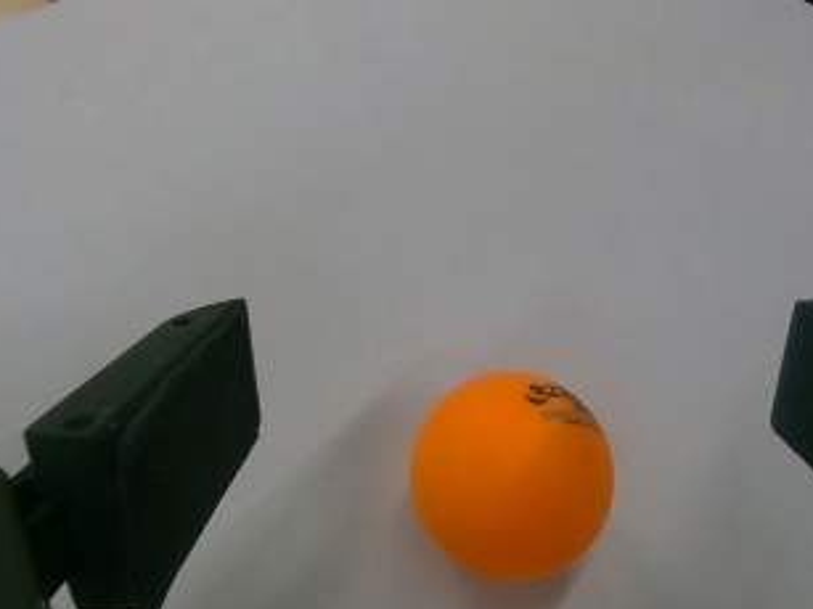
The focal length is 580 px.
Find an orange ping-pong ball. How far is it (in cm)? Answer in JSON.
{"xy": [509, 475], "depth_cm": 10.2}
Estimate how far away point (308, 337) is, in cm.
15.1
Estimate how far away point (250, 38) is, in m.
0.22
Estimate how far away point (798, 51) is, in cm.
26.3
